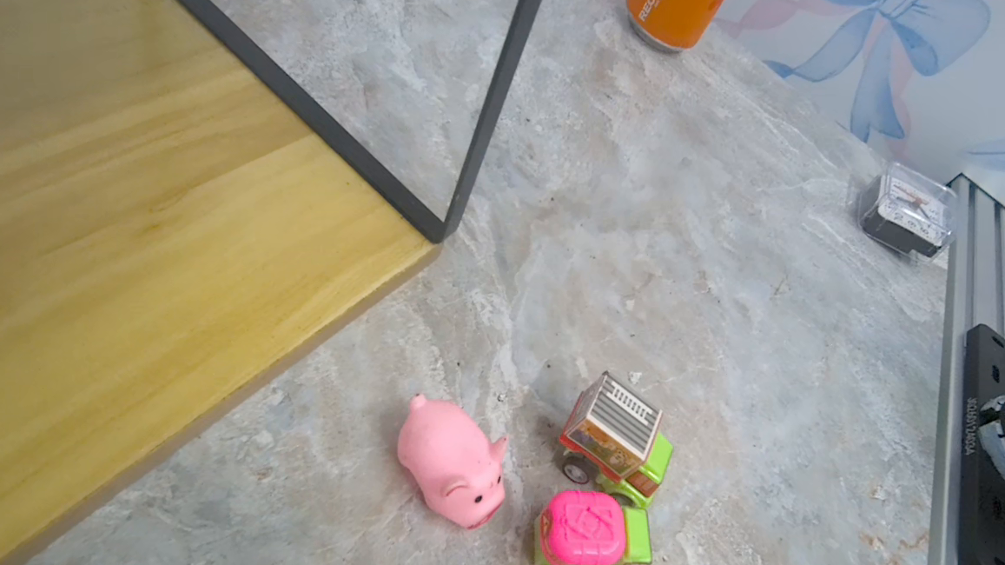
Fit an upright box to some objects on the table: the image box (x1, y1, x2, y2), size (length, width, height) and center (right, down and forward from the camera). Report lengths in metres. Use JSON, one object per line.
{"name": "pink toy pig", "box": [397, 395, 506, 529], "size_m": [0.046, 0.029, 0.029], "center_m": [-0.021, 0.067, 0.214]}

